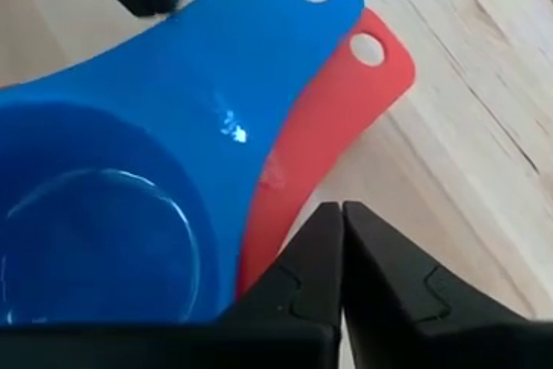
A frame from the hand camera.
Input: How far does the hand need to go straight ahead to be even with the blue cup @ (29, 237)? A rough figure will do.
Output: ~2 cm
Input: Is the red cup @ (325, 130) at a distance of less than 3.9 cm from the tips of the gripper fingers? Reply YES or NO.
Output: YES
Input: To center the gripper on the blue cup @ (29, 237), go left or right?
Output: left
